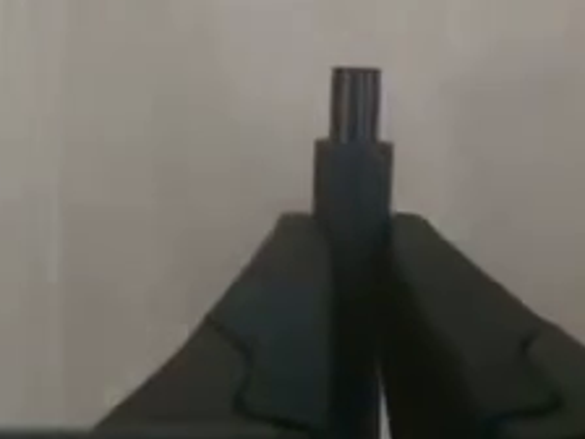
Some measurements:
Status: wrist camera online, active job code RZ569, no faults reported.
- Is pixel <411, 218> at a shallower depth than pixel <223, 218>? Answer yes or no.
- Yes
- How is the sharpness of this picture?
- Blurry and low in detail
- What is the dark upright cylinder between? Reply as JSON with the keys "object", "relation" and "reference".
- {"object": "dark upright cylinder", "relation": "between", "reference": "gripper fingers"}
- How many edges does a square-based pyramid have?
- Eight edges
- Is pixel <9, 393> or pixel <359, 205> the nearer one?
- Measured from the camera, the closer of pixel <9, 393> and pixel <359, 205> is pixel <359, 205>.
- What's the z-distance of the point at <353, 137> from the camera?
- The camera is separated from the point at <353, 137> by 9.4 centimetres.
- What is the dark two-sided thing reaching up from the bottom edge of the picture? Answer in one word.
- Gripper
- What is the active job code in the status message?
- RZ569
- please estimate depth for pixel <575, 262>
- The range from the camera to pixel <575, 262> is 14.6 centimetres.
